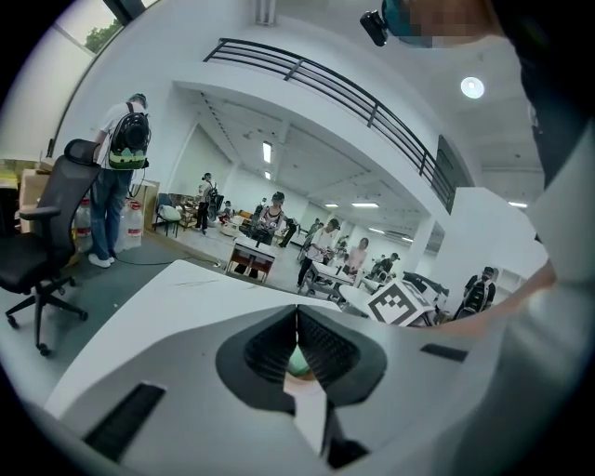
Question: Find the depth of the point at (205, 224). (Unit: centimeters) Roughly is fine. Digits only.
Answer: 360

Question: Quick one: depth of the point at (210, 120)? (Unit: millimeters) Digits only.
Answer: 2559

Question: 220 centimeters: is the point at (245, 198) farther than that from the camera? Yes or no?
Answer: yes

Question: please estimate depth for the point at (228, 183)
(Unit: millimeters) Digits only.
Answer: 4556

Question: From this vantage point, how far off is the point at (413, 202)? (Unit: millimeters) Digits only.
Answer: 2399

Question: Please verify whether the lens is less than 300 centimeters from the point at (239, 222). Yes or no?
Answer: no

